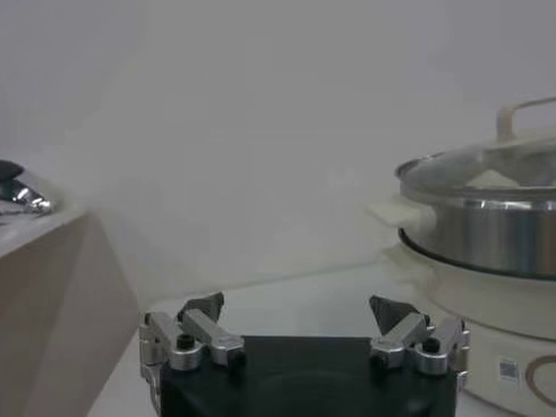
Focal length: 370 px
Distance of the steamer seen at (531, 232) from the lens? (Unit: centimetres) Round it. I'd say 28 cm.
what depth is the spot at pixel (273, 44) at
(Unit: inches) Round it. I'd say 25 in.
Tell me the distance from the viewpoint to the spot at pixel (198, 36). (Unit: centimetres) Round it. 62 cm or so.
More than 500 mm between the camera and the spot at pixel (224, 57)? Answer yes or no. Yes
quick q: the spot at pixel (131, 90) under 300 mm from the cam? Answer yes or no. No
